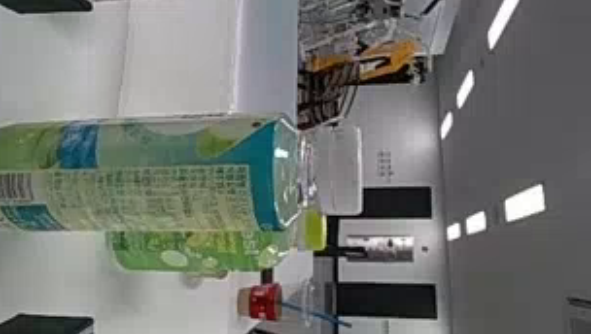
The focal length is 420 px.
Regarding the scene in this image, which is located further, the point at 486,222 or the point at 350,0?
the point at 486,222

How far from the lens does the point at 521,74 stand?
4.822m

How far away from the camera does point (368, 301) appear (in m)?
8.901

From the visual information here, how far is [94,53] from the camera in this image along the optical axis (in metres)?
0.289

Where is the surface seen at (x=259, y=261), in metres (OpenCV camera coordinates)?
(-0.025, 0.065, 0.293)

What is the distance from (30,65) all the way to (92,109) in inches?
2.22

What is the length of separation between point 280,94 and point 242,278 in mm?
508

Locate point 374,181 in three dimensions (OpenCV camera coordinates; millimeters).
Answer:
(1687, 310, 9078)

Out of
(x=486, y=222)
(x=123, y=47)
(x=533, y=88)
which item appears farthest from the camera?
(x=486, y=222)

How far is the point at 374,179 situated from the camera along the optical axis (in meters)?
9.083

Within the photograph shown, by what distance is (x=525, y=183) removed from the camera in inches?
186.76

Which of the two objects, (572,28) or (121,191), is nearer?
(121,191)

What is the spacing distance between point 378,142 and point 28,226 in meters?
9.124

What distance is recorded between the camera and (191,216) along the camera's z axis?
182mm

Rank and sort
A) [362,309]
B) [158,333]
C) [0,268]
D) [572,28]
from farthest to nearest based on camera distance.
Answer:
[362,309] → [572,28] → [158,333] → [0,268]

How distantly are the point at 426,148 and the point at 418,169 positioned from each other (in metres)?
0.469

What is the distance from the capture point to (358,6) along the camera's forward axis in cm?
391.5

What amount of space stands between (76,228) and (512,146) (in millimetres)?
5674

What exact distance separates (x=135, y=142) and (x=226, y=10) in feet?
1.366

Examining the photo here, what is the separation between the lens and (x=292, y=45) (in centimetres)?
59.3

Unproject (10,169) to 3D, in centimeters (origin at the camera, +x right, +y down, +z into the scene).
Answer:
(-12.8, 0.1, 18.8)

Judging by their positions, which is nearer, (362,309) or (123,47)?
(123,47)

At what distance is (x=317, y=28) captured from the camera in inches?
166.34
